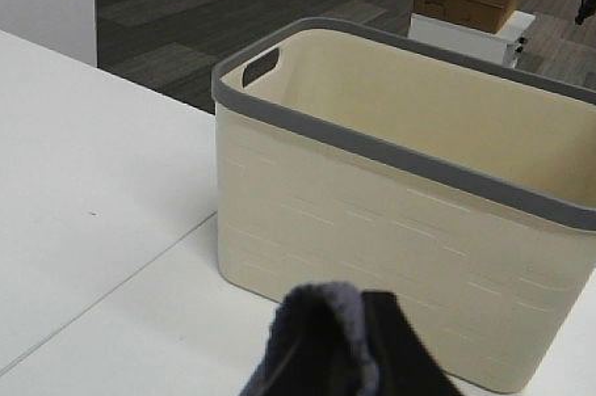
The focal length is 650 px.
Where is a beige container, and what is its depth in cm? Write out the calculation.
Pixel: (387, 161)
Opposite edges: (217, 107), (595, 263)
Span in the image = √((595 − 217)² + (263 − 107)²) = 409 px
True span ≈ 32.1 cm
Distance from the camera = focal length × true span / span in the image = 650 × 32.1 / 409 = 51.0 cm
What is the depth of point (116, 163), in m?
0.777
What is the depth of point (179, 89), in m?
2.555
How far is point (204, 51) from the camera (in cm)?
289.0
